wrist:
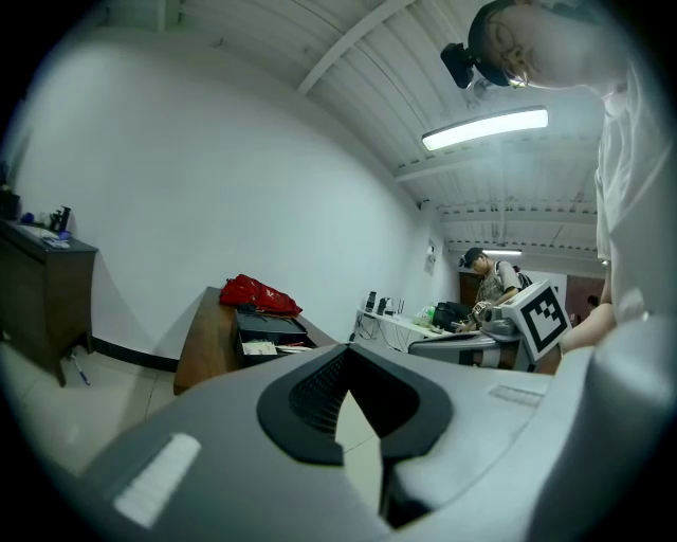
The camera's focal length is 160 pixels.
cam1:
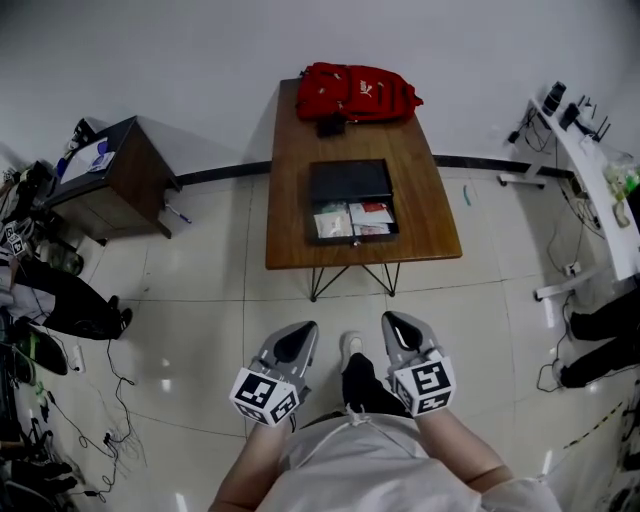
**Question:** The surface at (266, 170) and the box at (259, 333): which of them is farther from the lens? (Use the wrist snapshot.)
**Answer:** surface at (266, 170)

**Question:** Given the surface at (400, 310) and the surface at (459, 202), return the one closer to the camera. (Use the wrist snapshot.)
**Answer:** surface at (400, 310)

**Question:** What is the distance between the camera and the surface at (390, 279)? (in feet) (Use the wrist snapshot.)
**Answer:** 7.4

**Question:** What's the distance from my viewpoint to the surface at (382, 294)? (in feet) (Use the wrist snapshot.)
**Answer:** 7.1

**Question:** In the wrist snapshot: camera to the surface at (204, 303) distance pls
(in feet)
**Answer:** 2.0

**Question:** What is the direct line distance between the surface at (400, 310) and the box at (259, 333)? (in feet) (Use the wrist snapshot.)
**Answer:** 6.5

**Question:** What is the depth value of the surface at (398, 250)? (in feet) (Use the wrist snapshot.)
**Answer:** 7.6

